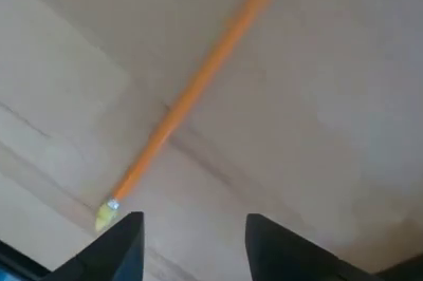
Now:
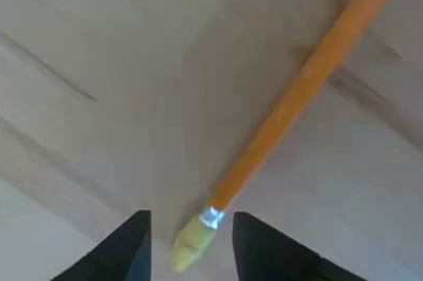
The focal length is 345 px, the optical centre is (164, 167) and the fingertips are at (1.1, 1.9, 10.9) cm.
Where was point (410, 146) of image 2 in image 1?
[211, 174]
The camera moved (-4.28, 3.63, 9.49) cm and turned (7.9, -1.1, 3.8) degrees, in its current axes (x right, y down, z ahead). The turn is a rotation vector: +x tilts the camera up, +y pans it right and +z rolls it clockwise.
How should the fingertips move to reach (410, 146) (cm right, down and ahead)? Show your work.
Match in image 1: (211, 174)
Lens distortion: small
Without the rotation = (211, 174) rotated by (-7.9, 1.1, -3.8) degrees = (220, 219)
Parallax in x = 220 − 410 = -190 px
Pixels from centre = 220 − 164 = 56 px
Depth = (focal length × move right − pixels from centre × move ahead) / parallax = (345 × (-4.28) − 56 × 9.49) / (-190) = (-1476.6 − 531.44) / (-190) = -2008.04 / (-190) = 10.6 cm
Right of the camera ≈ 7.7 cm
Down from the camera ≈ -0.7 cm
From the fingertips = (right, down, depth) − fingertips = (7.7, -0.7, 10.6) − (1.1, 1.9, 10.9) = (6.6, -2.6, -0.3) cm
If I closed now, would that point be between the fingertips? no
